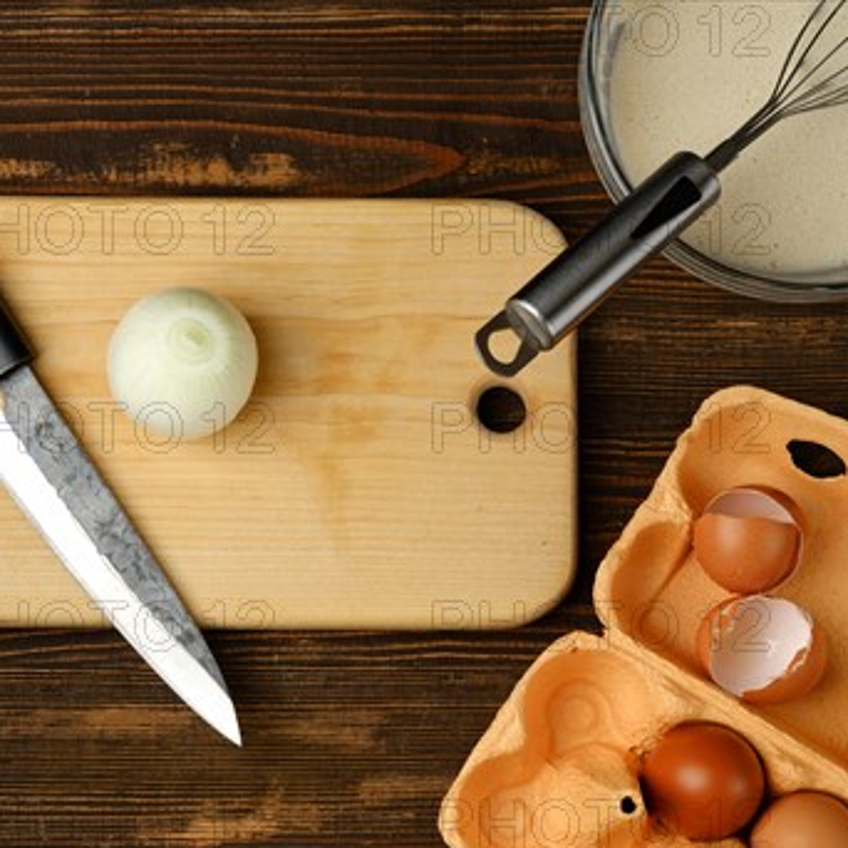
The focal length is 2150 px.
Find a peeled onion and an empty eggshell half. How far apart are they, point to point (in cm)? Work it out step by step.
Peeled onion: pixel (182, 363), depth ≈ 76.1 cm
Empty eggshell half: pixel (762, 648), depth ≈ 76.2 cm
Gap across the image ≈ 22.9 cm
Depth gap = 76.2 − 76.1 = 0.1 cm
Straight-line distance = √(gap across the image² + depth gap²) = √(22.9² + 0.1²) = 22.9 cm
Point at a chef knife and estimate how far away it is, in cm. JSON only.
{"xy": [26, 400], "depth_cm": 79.3}
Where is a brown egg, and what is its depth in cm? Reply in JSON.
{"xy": [702, 782], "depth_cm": 72.9}
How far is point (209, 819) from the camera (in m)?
0.814
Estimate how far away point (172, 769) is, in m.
0.814
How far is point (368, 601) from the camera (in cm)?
80.1
